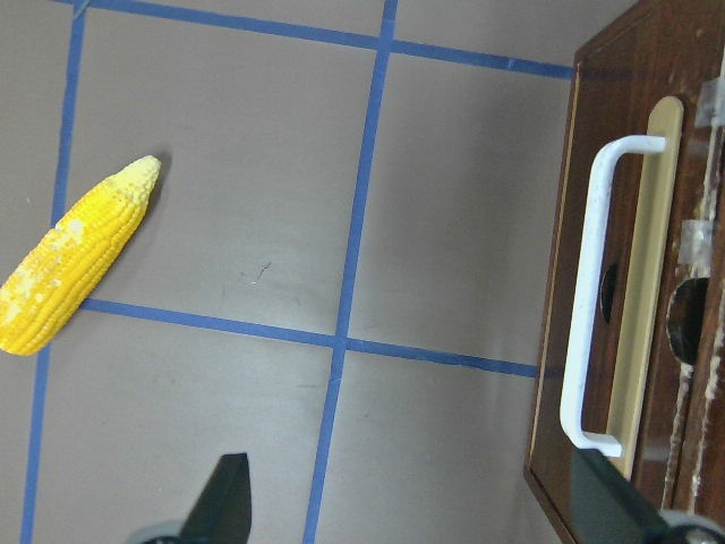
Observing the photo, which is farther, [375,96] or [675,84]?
[375,96]

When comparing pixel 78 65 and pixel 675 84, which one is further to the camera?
pixel 78 65

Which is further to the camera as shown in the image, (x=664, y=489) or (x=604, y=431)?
(x=604, y=431)

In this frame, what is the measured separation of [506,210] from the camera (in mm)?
425

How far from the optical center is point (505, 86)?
1.360ft

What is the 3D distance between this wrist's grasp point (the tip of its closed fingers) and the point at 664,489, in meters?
0.16

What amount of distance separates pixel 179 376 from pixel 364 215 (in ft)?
0.67

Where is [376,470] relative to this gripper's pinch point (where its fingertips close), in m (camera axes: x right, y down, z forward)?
(-0.003, 0.110, 0.288)

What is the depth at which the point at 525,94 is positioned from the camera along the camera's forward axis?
0.41m

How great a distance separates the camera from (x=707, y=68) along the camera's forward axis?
240 millimetres

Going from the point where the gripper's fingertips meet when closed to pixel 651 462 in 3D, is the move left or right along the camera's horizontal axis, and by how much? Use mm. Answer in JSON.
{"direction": "right", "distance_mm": 128}

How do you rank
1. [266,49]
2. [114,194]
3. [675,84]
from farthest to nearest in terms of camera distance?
1. [266,49]
2. [114,194]
3. [675,84]

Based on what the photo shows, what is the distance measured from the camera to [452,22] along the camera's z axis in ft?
1.34

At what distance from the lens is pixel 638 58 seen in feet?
1.01

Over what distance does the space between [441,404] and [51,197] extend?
362mm

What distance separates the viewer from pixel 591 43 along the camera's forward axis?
0.38 metres

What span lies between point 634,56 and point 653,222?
11.5 centimetres

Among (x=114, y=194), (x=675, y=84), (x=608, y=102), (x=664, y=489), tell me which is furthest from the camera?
(x=114, y=194)

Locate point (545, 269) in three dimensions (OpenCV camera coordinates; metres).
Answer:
(0.147, -0.004, 0.429)

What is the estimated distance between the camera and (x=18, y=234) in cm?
42.8

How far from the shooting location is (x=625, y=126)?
1.043ft

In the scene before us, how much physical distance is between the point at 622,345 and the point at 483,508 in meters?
0.23

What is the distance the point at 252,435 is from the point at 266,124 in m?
0.26

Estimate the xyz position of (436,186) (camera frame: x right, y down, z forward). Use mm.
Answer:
(57, -71, 423)

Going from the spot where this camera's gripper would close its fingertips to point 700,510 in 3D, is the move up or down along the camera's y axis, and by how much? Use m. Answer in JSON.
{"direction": "down", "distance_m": 0.043}

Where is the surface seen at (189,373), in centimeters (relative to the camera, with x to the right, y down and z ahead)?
(-14.7, 8.3, 44.0)

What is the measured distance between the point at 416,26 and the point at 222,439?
37.2 centimetres
